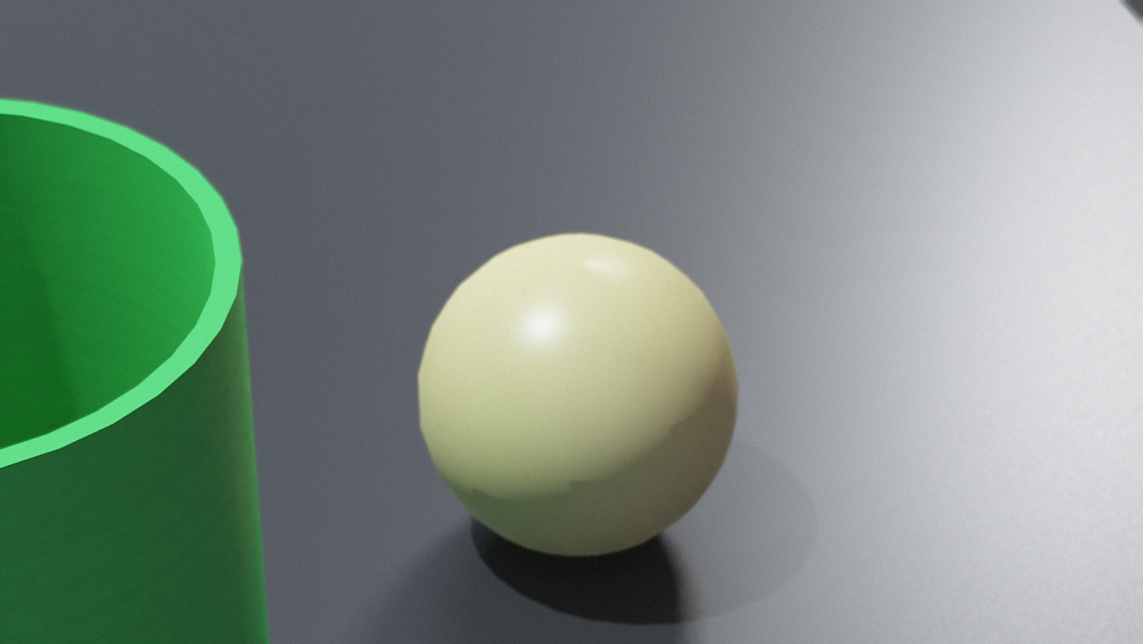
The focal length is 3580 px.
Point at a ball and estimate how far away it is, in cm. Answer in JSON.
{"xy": [578, 395], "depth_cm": 49.7}
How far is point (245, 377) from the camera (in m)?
0.43
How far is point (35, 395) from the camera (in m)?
0.48
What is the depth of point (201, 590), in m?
0.42
